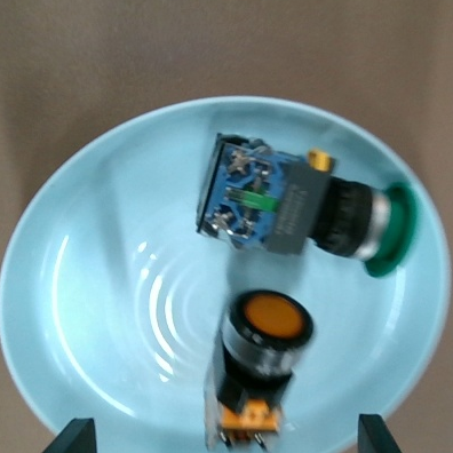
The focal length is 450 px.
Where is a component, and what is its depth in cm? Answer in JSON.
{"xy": [265, 332], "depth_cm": 16.8}
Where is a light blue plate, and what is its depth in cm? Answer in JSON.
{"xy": [112, 293], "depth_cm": 18.8}
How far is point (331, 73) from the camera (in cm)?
17.0
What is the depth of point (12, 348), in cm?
17.2
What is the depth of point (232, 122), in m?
0.161
